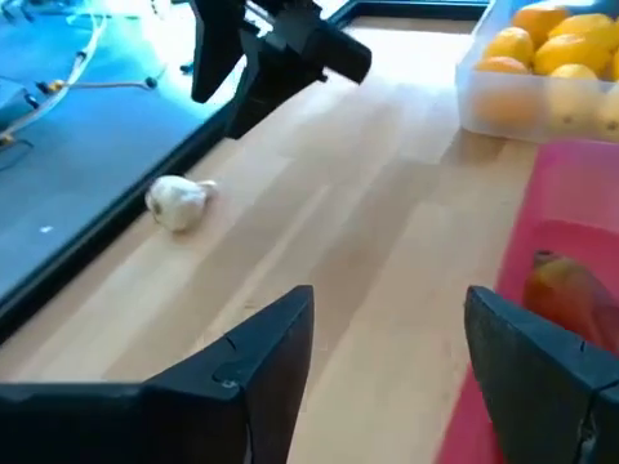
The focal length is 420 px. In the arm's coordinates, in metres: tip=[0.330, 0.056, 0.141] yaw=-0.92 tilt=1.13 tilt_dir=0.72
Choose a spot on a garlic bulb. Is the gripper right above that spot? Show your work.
Garlic bulb: at (177, 195)
Going straight down, the gripper lands: below the picture
Offset right in the picture ≈ -0.176 m
Offset up in the picture ≈ 0.209 m
Picture right, in the arm's axes = (cos(yaw), sin(yaw)) = (cos(-0.92), sin(-0.92)) = (0.606, -0.796)
Picture up, in the arm's axes = (-sin(yaw), cos(yaw)) = (0.796, 0.606)
Move = offset right × picture right + offset up × picture up = -0.176 × (0.606, -0.796) + 0.209 × (0.796, 0.606) = (0.060, 0.267) m
Target = tip + move = (0.330, 0.056) + (0.060, 0.267) = (0.390, 0.323) m
Distance to move = √(0.060² + 0.267²) = 0.274 m
Lined up (within 0.02 m)? 0.274 ≥ 0.02, so no
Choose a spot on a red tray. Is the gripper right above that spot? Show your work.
Red tray: at (615, 195)
Going straight down, the gripper lands: below the picture
Offset right in the picture ≈ 0.156 m
Offset up in the picture ≈ 0.157 m
Picture right, in the arm's axes = (cos(yaw), sin(yaw)) = (cos(-0.92), sin(-0.92)) = (0.606, -0.796)
Picture up, in the arm's axes = (-sin(yaw), cos(yaw)) = (0.796, 0.606)
Move = offset right × picture right + offset up × picture up = 0.156 × (0.606, -0.796) + 0.157 × (0.796, 0.606) = (0.220, -0.029) m
Target = tip + move = (0.330, 0.056) + (0.220, -0.029) = (0.550, 0.027) m
Distance to move = √(0.220² + (-0.029)²) = 0.222 m
Lined up (within 0.02 m)? 0.222 ≥ 0.02, so no
